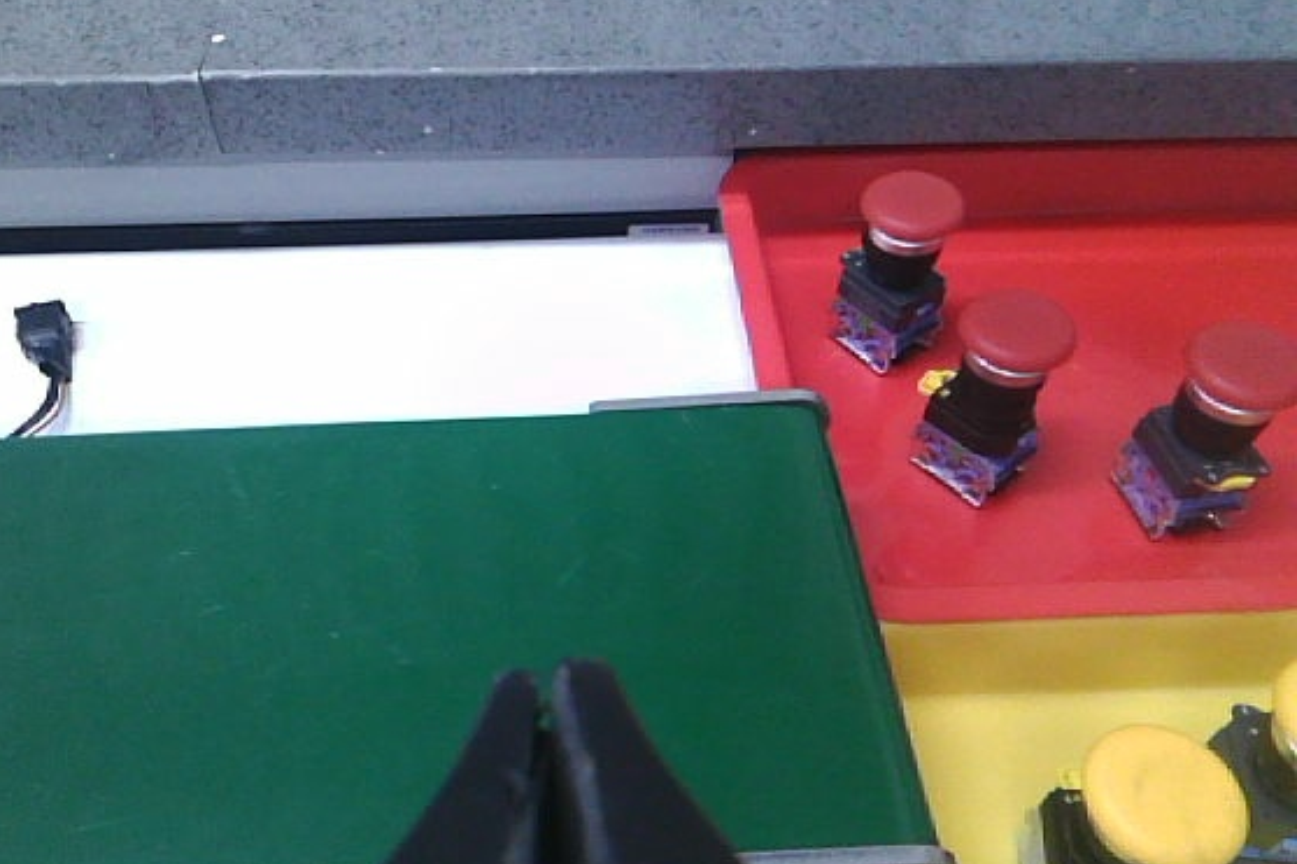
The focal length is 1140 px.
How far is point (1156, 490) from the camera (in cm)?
41.0
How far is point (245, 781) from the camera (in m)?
0.297
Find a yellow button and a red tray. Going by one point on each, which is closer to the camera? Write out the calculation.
Yellow button: pixel (1165, 802), depth ~ 28.1 cm
Red tray: pixel (1153, 238), depth ~ 52.6 cm
Compare the depths: 28.1 < 52.6
Answer: yellow button
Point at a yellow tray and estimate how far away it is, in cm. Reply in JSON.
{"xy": [1009, 702], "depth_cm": 37.9}
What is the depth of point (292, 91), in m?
0.469
